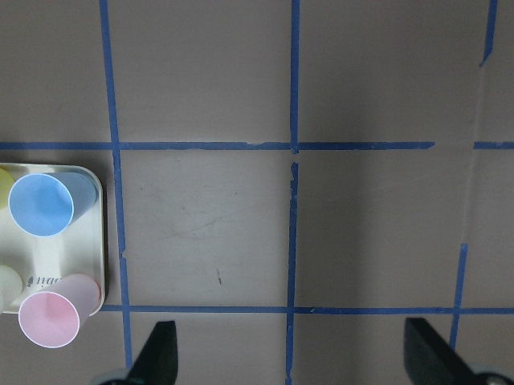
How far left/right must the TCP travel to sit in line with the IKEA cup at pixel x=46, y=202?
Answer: 11.5 inches to the left
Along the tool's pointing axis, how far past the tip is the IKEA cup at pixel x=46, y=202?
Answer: 12.8 inches
